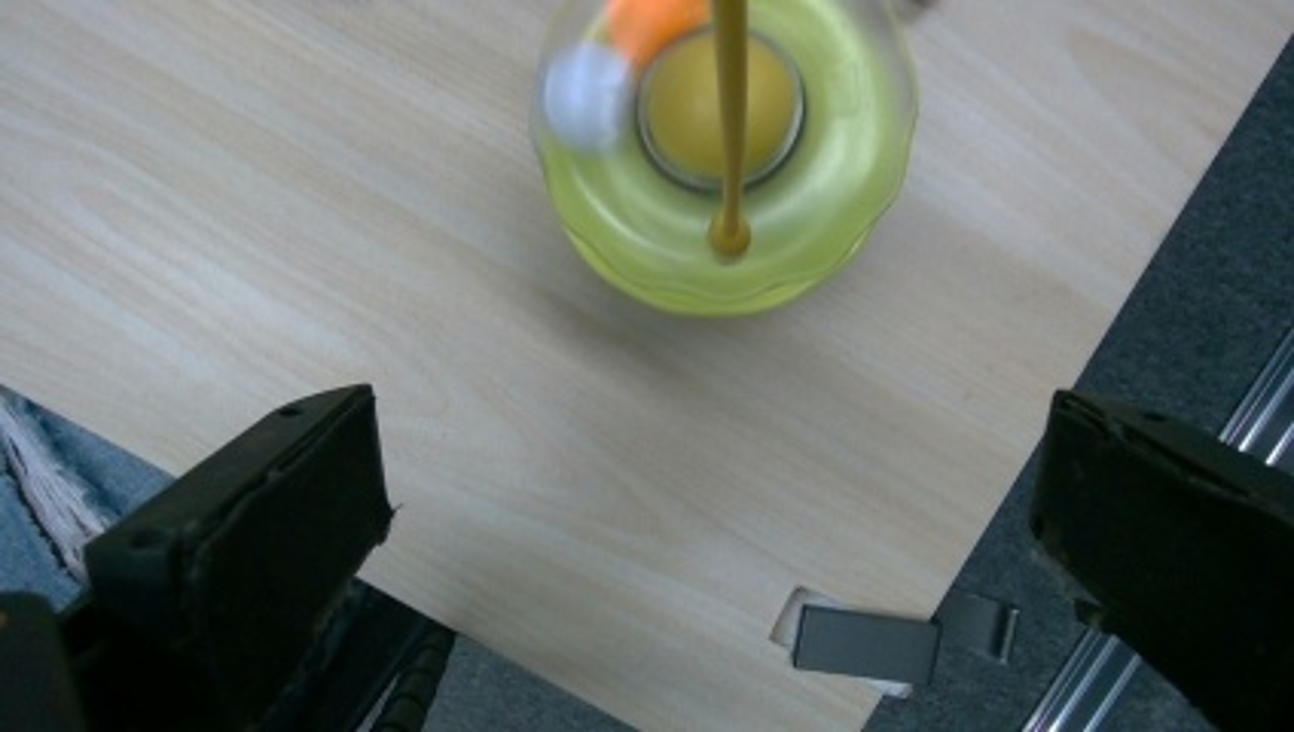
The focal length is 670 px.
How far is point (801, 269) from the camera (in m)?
0.150
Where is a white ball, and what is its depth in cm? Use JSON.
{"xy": [590, 71], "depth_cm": 14.6}
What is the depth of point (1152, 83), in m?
0.199
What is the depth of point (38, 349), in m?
0.203
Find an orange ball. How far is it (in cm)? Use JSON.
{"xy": [648, 32], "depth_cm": 14.3}
